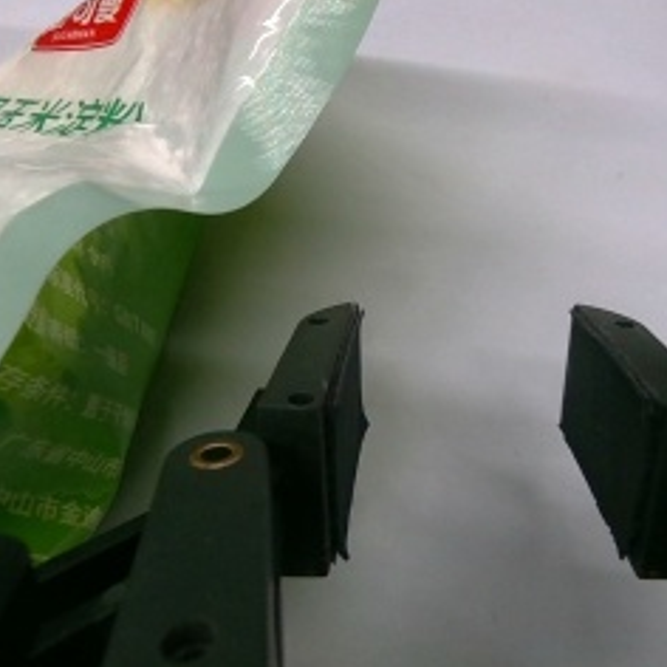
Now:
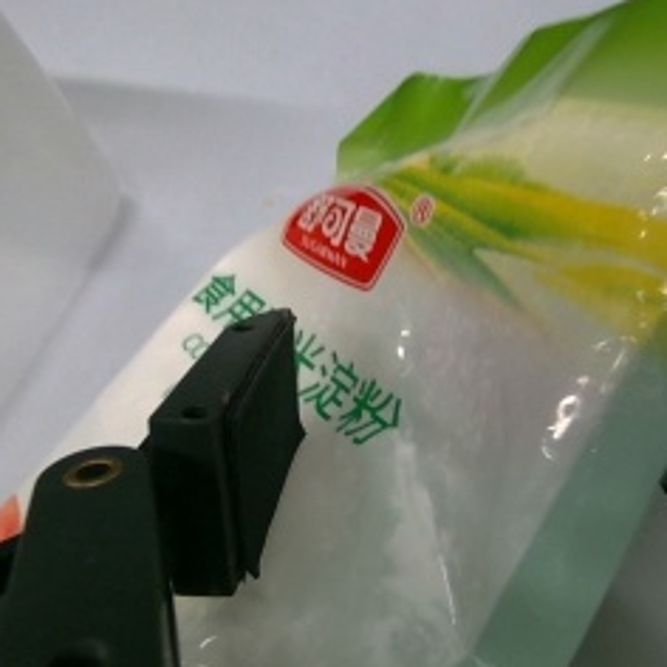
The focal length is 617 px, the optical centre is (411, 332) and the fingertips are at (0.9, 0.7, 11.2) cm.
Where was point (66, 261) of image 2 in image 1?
out of view
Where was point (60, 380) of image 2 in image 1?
out of view
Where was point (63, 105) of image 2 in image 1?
out of view
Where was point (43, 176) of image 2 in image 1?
out of view
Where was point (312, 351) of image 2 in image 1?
[59, 109]
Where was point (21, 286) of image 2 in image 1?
out of view
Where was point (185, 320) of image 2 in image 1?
out of view
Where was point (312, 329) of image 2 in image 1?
[59, 95]
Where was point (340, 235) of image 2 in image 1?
[90, 14]
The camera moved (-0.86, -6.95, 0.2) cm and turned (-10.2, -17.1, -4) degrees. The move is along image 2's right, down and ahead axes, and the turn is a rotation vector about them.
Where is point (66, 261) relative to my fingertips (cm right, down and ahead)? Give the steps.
Match in image 1: out of view, so can't triangulate
Estimated depth ≈ 18.4 cm
Right of the camera = (x - centre x) * depth / focal length = (66 - 411) * 18.4 / 617 = -10.3 cm
Down from the camera = (y - centre y) * depth / focal length = (261 - 332) * 18.4 / 617 = -2.1 cm
Offset = (right, down, depth) - fingertips = (-10.3, -2.1, 18.4) - (0.9, 0.7, 11.2) = (-11.2, -2.8, 7.2) cm
If I closed now, would that point be between the fingertips? no
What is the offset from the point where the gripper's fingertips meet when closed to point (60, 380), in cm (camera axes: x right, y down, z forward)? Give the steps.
Match in image 1: out of view, so can't triangulate
Estimated depth ≈ 18.0 cm
Right of the camera = (x - centre x) * depth / focal length = (60 - 411) * 18.0 / 617 = -10.2 cm
Down from the camera = (y - centre y) * depth / focal length = (380 - 332) * 18.0 / 617 = 1.4 cm
Offset = (right, down, depth) - fingertips = (-10.2, 1.4, 18.0) - (0.9, 0.7, 11.2) = (-11.1, 0.7, 6.8) cm
If I closed now, would that point be between the fingertips? no
